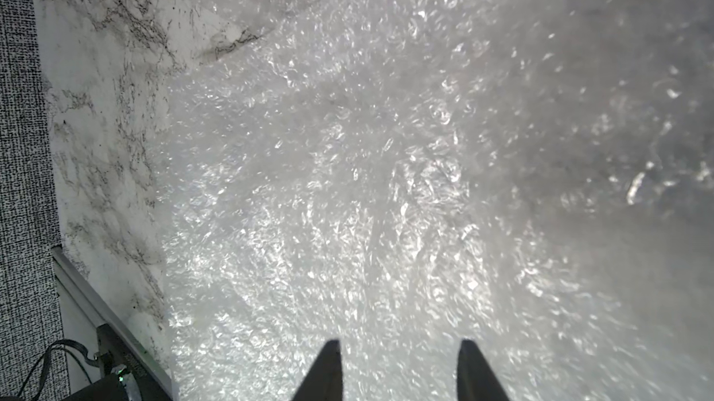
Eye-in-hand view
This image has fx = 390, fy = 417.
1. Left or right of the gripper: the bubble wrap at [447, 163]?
Right, I think.
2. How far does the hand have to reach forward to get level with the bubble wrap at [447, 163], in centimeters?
About 7.8 centimeters.
